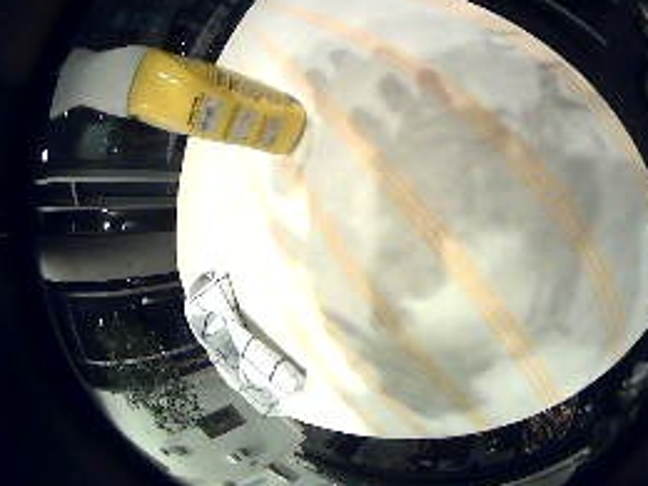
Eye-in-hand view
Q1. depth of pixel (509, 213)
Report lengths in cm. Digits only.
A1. 6.7

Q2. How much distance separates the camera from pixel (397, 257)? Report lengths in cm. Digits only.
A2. 11.7

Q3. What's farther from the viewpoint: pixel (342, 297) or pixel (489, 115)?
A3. pixel (342, 297)

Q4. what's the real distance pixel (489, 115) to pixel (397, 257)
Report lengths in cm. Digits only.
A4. 10.4

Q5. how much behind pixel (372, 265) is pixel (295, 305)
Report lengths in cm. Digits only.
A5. 7.5

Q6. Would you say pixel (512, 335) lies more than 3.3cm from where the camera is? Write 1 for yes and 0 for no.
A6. 1

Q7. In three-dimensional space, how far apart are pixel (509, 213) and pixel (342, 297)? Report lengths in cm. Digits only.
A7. 13.3

